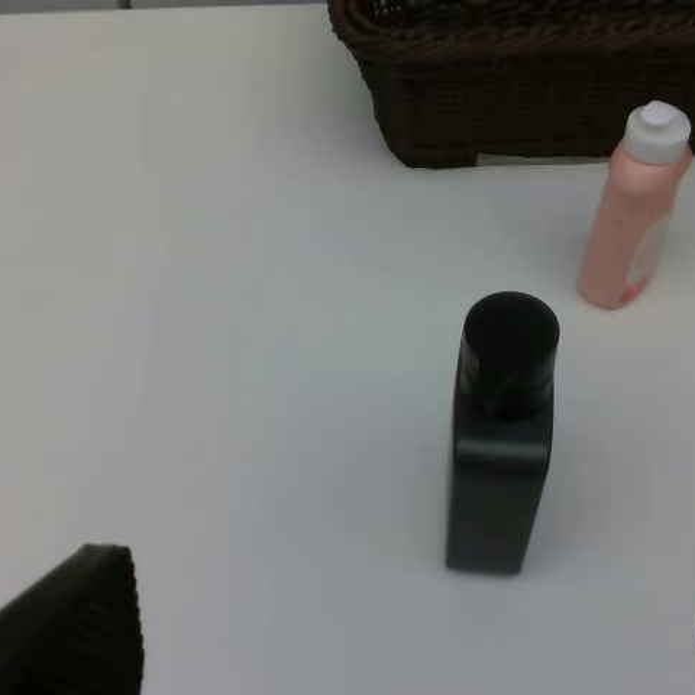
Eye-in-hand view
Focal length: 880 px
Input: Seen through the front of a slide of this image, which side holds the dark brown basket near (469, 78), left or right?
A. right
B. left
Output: A. right
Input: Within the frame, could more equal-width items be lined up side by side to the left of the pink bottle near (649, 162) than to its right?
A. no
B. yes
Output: B. yes
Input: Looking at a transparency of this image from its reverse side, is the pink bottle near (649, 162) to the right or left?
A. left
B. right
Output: A. left
